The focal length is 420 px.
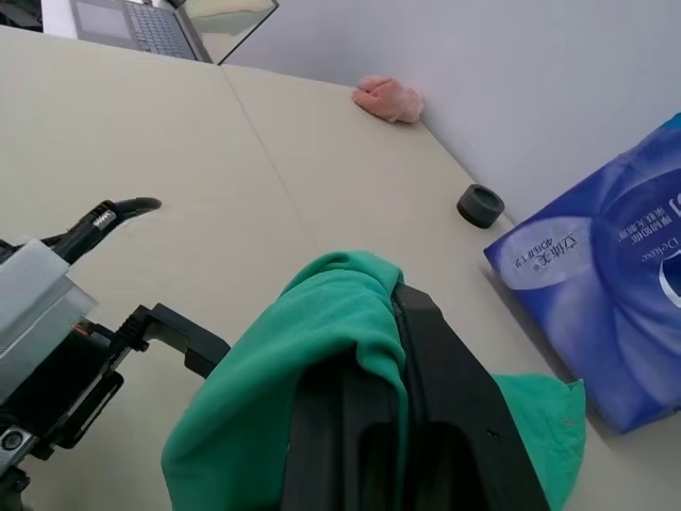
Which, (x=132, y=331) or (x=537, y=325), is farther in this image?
(x=537, y=325)

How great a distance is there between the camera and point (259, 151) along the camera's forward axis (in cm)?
54.4

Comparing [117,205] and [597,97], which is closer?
[117,205]

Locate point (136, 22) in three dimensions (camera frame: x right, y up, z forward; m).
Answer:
(-0.456, 0.533, 0.949)

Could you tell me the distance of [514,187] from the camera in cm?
69.1

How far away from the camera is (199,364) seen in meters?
0.21

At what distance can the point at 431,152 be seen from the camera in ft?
2.47

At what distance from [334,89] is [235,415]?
0.78 meters

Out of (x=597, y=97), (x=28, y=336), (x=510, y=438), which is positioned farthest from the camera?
(x=597, y=97)

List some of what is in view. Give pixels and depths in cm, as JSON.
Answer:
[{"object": "cloth", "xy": [309, 361], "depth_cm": 6.6}]

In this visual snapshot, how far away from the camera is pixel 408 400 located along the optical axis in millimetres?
63

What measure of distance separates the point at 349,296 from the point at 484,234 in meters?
0.59

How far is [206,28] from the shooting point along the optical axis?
3.111 feet

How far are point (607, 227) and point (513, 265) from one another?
106 mm

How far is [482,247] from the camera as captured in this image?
599 mm

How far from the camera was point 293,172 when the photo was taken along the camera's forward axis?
0.54m

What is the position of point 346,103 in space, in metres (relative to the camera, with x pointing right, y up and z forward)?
(0.020, 0.274, 0.756)
